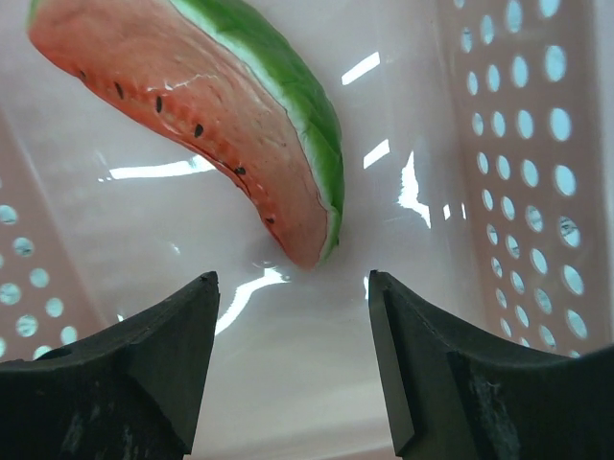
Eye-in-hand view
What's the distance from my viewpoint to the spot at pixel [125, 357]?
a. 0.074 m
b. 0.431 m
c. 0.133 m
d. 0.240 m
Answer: a
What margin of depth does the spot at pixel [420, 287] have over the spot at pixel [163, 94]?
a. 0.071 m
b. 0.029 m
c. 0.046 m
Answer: c
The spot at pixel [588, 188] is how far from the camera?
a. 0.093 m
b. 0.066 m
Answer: a
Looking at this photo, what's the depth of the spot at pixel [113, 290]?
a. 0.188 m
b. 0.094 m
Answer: a
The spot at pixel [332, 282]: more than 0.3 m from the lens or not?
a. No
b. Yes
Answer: a
